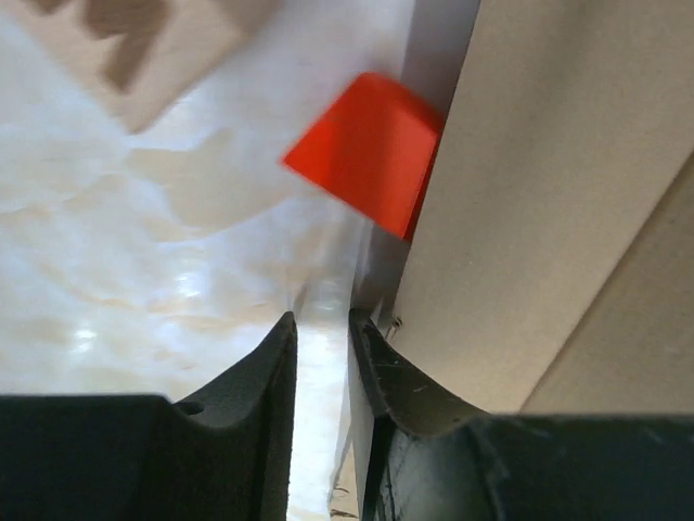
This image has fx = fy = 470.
Which one is closer up, the spot at 126,119 or the spot at 67,375?
Answer: spot at 126,119
Would you say the spot at 608,219 sits under 6 cm away from the camera? Yes or no?
Answer: No.
Not the pixel distance, the real one: how far is the spot at 560,106 from the spot at 52,175 (centimetres)? Leave out the unit.
Answer: 12.9
